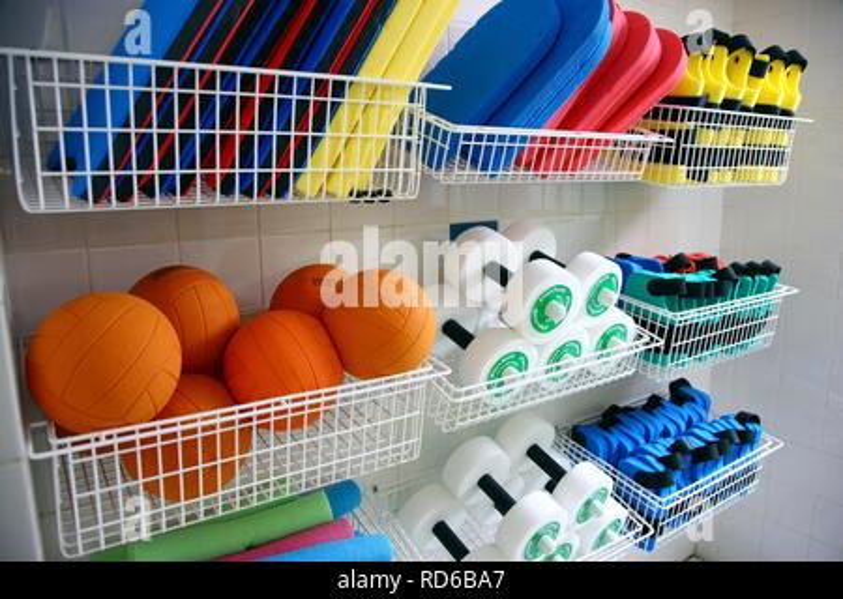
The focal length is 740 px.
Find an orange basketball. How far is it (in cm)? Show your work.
Position in the image: (103, 364)
Edge pixels: (29, 382), (178, 345)
Span in pixels = sqrt((178 - 29)**2 + (382 - 345)**2) = 154 px
True span ~ 19.6 cm
Distance = focal length * true span / span in pixels = 740 * 19.6 / 154 = 94.2 cm
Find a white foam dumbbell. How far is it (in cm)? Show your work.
Position in the image: (514, 283)
Edge pixels: (452, 246), (572, 321)
Span in pixels = sqrt((572 - 452)**2 + (321 - 246)**2) = 142 px
True span ~ 26.3 cm
Distance = focal length * true span / span in pixels = 740 * 26.3 / 142 = 137.1 cm
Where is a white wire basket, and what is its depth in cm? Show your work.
Position in the image: (225, 459)
Edge pixels: (57, 500), (424, 410)
Span in pixels = sqrt((424 - 57)**2 + (500 - 410)**2) = 378 px
True span ~ 55.9 cm
Distance = focal length * true span / span in pixels = 740 * 55.9 / 378 = 109.4 cm
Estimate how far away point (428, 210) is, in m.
1.493
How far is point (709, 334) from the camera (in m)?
1.669
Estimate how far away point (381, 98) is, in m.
1.043
